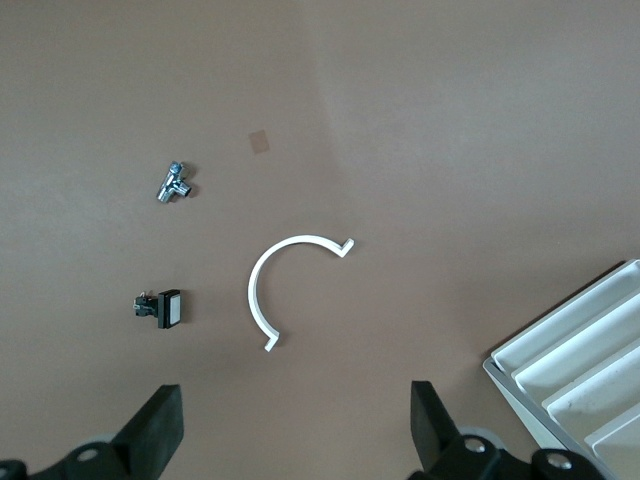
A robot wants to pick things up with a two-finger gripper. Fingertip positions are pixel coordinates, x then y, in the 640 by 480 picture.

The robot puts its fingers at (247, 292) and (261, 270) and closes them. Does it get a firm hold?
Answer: No

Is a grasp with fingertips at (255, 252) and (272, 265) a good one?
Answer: Yes

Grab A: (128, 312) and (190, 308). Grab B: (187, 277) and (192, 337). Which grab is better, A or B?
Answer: A

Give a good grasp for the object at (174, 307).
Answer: [[162, 276], [163, 336]]

